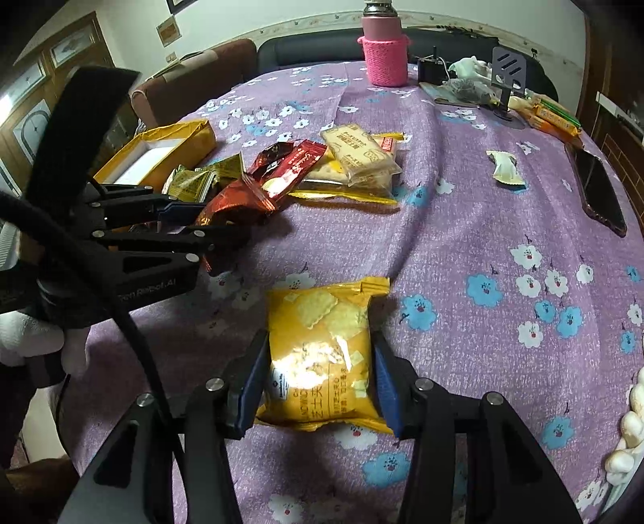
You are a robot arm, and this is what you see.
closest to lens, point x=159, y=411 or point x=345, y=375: point x=159, y=411
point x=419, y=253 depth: 148 mm
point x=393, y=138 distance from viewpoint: 197 mm
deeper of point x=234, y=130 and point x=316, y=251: point x=234, y=130
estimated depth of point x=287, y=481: 90 mm
